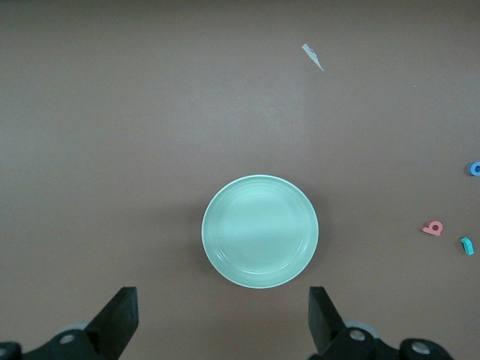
<question>Moving forward 61 cm along where it's aimed, does the hand stay short of the green plate near [260, 224]?</question>
<answer>No.</answer>
<question>Please report the left/right offset of the green plate near [260, 224] from the gripper. Measure in cm.</question>
<answer>Right: 4.2 cm.</answer>
